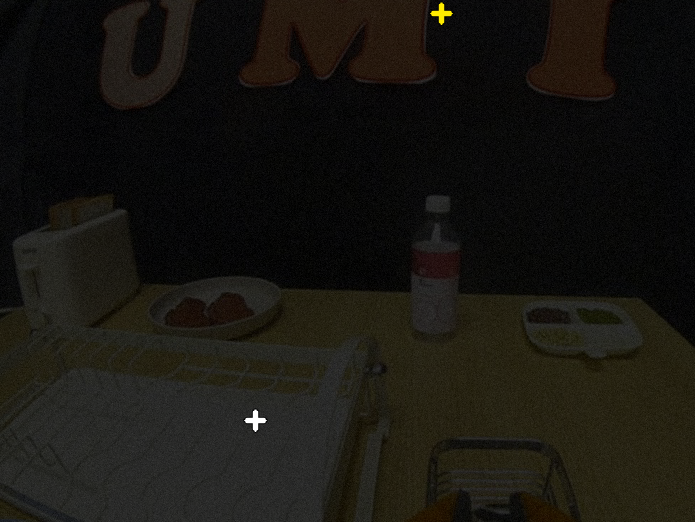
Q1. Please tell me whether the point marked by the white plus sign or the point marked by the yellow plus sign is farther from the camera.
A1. point marked by the yellow plus sign

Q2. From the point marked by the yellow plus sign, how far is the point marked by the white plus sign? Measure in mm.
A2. 694

